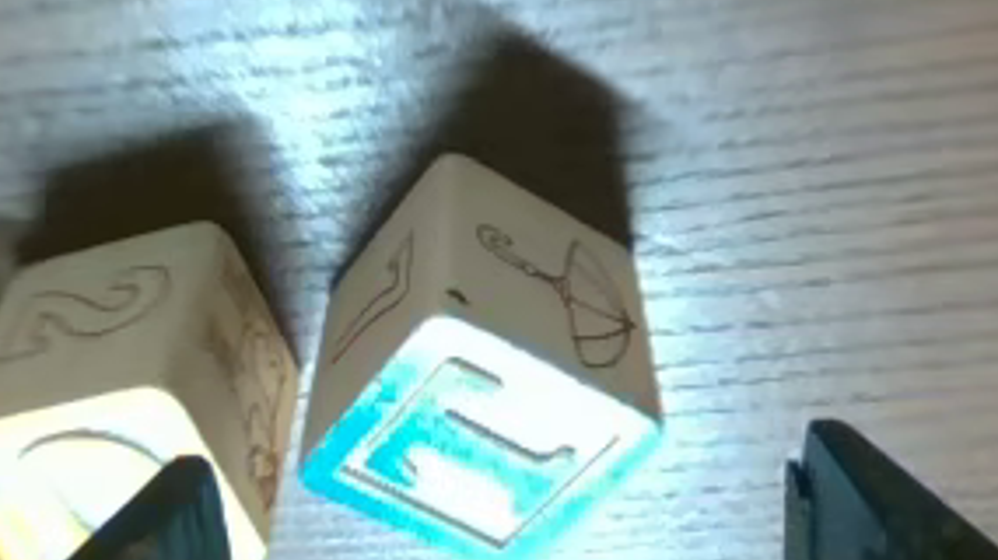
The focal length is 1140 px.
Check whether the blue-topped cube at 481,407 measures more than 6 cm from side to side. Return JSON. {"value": false}
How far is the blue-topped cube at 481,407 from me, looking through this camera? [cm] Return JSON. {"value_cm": 12.0}
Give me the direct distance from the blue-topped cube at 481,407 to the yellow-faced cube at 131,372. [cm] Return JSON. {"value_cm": 3.8}
